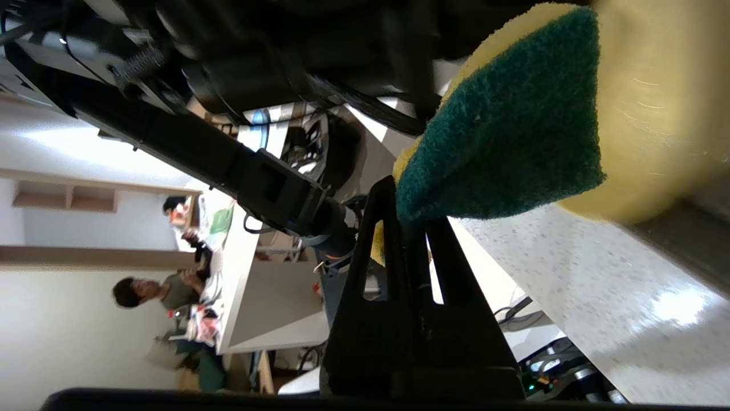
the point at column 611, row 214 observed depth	28.2 cm.
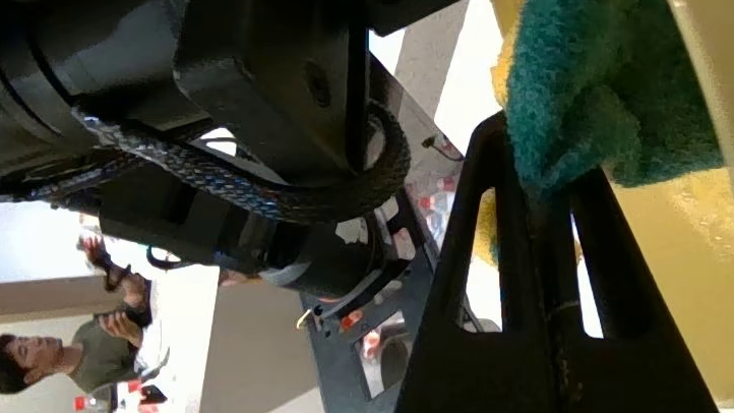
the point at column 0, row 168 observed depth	20.8 cm.
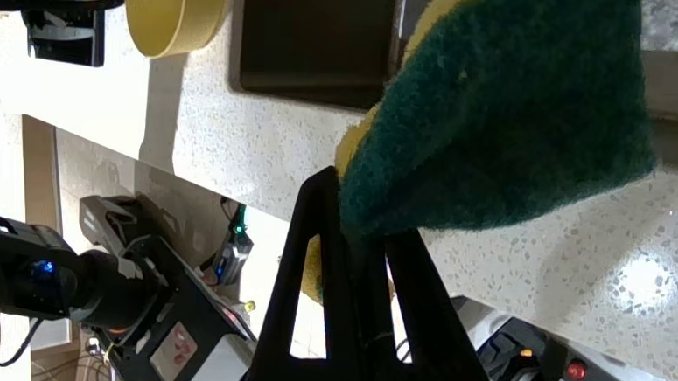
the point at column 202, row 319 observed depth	62.0 cm.
